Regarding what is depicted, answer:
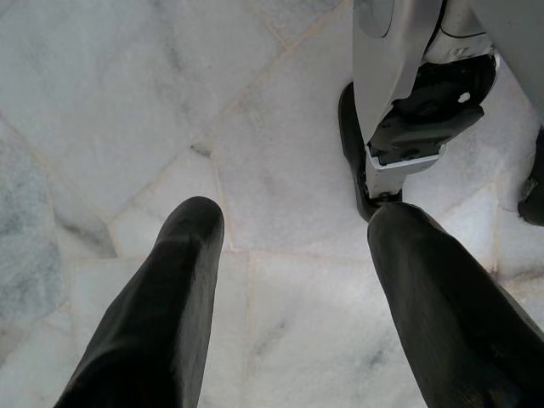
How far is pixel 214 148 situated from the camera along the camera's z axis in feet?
1.725

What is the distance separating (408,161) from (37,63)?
1.839ft

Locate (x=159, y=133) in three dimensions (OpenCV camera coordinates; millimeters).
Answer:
(-181, -113, 529)

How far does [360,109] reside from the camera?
0.261 meters

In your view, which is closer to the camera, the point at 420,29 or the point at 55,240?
the point at 420,29

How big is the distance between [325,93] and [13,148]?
0.509 m

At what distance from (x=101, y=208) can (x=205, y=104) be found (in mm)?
245

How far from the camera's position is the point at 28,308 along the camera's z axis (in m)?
0.622

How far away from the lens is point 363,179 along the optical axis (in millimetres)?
452

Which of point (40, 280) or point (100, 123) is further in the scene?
point (40, 280)

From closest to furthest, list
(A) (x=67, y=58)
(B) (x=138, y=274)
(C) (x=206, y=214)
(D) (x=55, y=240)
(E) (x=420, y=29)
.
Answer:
1. (B) (x=138, y=274)
2. (C) (x=206, y=214)
3. (E) (x=420, y=29)
4. (A) (x=67, y=58)
5. (D) (x=55, y=240)

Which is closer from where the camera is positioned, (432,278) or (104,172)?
(432,278)

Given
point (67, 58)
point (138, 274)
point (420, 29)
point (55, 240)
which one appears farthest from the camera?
point (55, 240)

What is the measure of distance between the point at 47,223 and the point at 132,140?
216 millimetres

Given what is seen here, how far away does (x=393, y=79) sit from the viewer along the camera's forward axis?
0.182 metres

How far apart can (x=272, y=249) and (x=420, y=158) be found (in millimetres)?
317

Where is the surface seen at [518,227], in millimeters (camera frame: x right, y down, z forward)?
(364, 30, 516)

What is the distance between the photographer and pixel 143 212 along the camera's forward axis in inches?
21.98

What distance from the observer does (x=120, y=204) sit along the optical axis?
559 millimetres

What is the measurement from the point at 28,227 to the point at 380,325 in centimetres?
61.7

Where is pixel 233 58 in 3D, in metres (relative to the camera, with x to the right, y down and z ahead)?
(-0.063, -0.214, 0.492)

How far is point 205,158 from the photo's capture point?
1.740ft

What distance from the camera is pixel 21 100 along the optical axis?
53.8 cm
